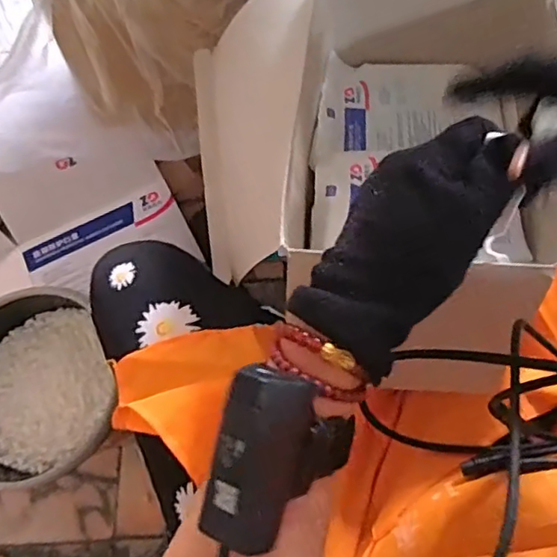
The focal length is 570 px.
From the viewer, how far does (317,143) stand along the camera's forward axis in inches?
21.57

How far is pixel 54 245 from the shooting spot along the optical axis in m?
1.030

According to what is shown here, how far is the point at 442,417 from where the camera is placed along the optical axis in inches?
17.64

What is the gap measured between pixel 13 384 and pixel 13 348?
52 mm

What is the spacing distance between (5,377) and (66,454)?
147 millimetres

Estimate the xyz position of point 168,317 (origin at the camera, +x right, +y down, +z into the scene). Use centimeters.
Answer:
(-8.8, 2.9, 52.2)

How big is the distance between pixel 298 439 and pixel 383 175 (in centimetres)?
13.3

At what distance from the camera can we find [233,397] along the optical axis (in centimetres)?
24.7

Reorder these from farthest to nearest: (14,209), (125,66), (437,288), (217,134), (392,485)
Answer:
(14,209), (125,66), (217,134), (392,485), (437,288)

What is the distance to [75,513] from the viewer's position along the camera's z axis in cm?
101.1

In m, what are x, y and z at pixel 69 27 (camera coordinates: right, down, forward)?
(-0.216, -0.271, 0.625)

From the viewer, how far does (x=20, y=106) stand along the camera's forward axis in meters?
0.650

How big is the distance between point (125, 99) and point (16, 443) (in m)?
0.471

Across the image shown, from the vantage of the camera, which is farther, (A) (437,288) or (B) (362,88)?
(B) (362,88)

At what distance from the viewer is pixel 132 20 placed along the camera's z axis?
597mm

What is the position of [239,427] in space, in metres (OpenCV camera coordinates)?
(-0.013, 0.058, 0.245)

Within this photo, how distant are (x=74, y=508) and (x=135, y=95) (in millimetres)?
672

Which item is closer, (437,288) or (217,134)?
(437,288)

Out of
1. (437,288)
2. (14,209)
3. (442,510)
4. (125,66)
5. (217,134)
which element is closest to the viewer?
(437,288)

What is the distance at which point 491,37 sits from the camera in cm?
49.4

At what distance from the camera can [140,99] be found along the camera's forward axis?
67.8 cm

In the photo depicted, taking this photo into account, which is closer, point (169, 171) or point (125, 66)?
point (125, 66)

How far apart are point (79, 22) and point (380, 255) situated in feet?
1.644
